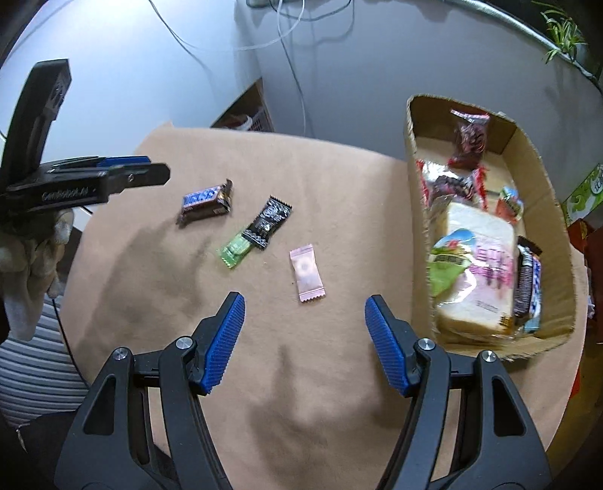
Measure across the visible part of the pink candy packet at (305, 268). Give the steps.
Physical span ≈ 4.8 cm
Endpoints: (299, 247), (313, 298)
Span in pixels = √((313 − 299)² + (298 − 247)²) = 53 px
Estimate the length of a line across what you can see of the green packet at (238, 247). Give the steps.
Physical span ≈ 3.1 cm
Endpoints: (223, 261), (247, 240)
Span in pixels = √((247 − 223)² + (261 − 240)²) = 32 px
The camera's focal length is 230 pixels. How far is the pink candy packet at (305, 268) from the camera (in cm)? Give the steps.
Distance from the camera = focal length × physical span ÷ span in pixels = 230 × 4.8 ÷ 53 = 20.8 cm
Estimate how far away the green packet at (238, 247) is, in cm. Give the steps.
Distance from the camera = focal length × physical span ÷ span in pixels = 230 × 3.1 ÷ 32 = 22.3 cm
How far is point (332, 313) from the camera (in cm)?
18.7
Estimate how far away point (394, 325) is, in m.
0.083
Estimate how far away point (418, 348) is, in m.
0.069
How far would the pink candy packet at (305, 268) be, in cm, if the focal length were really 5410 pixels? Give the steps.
Distance from the camera = focal length × physical span ÷ span in pixels = 5410 × 4.8 ÷ 53 = 490.0 cm
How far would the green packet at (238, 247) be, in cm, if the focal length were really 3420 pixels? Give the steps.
Distance from the camera = focal length × physical span ÷ span in pixels = 3420 × 3.1 ÷ 32 = 331.3 cm
